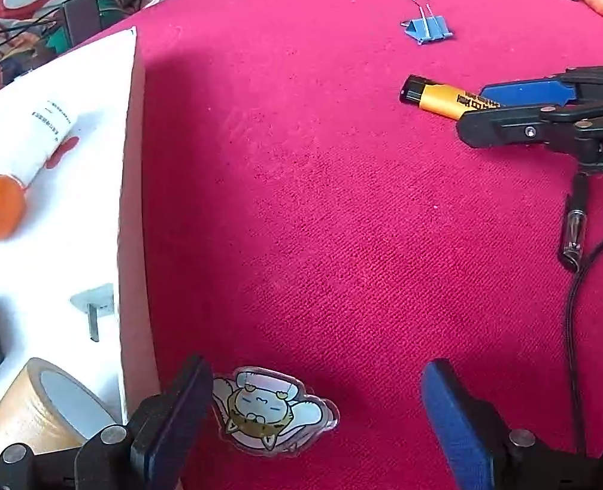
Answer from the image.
Compare the depth of the tape roll seen at column 33, row 422 and the pen seen at column 574, row 224; which is closer to the camera?
Answer:
That's the tape roll.
Is it point column 382, row 350 or point column 239, row 414 that's closer to the camera?
Answer:
point column 239, row 414
Depth of point column 2, row 283 from the viewer? (in cm)
Answer:
Roughly 15.6 cm from the viewpoint.
Looking at this photo, what's the depth of point column 431, row 434? (in cm)
Answer:
That's 11.5 cm.
Point column 154, row 17 or point column 442, row 46: which one is nearer the camera?
Answer:
Going with point column 442, row 46.
Can you tell how far point column 505, row 251 is from the camera? (in cm)
Answer:
I'd say 14.8 cm.
Distance from the tape roll seen at column 33, row 422 to the pen seen at column 574, row 224? (in cm)
Answer:
Somewhere around 22.8 cm.
Can you measure point column 239, row 414 to point column 442, row 46? (in cm)
Answer:
Roughly 27.1 cm in a straight line.
